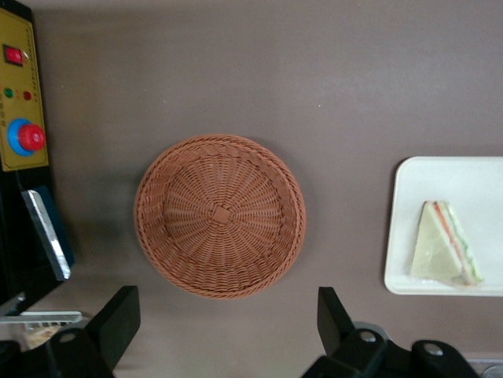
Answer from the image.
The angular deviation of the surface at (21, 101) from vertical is 2 deg.
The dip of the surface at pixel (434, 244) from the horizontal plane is 7 deg.
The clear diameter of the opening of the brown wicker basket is 28 centimetres.
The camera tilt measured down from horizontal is 77 deg.
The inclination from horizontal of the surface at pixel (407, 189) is 0 deg.
